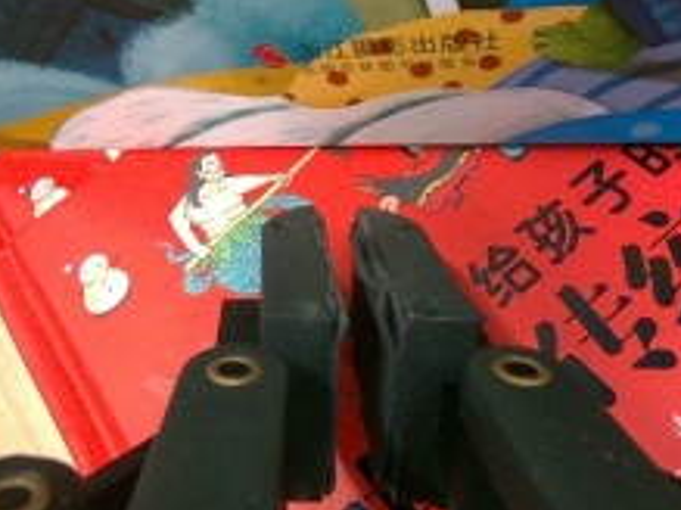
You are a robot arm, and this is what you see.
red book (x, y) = (614, 296)
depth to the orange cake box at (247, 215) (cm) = Not visible.
